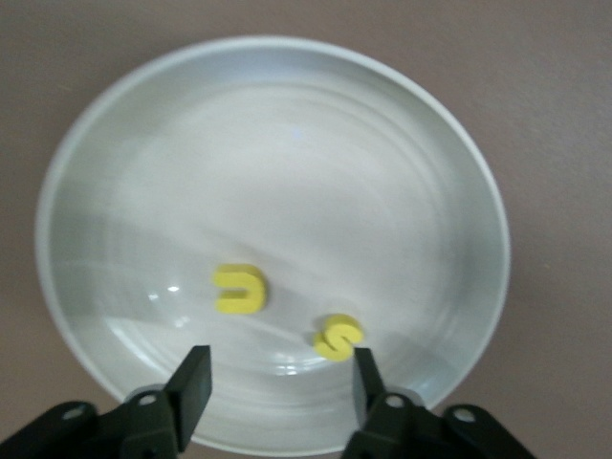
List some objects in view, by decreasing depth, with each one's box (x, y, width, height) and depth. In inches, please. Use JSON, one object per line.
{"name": "yellow letter", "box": [314, 314, 49, 47], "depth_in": 7.4}
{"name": "yellow letter", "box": [212, 264, 55, 50], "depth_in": 7.0}
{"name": "white bowl", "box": [36, 37, 474, 419], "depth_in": 6.5}

